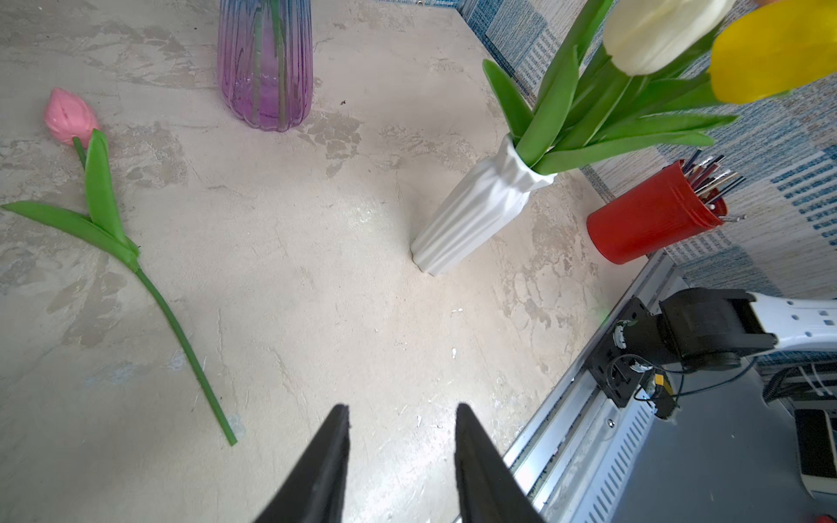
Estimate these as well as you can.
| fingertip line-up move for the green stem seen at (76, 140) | 30 cm left and 5 cm up. |
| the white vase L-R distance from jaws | 7 cm right. |
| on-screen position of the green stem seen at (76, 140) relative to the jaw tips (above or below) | Above. |
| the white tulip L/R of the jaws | Right. |
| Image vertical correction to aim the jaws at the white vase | Up. |
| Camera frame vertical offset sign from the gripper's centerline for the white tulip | Up. |
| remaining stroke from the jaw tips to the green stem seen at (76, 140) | 22 cm. |
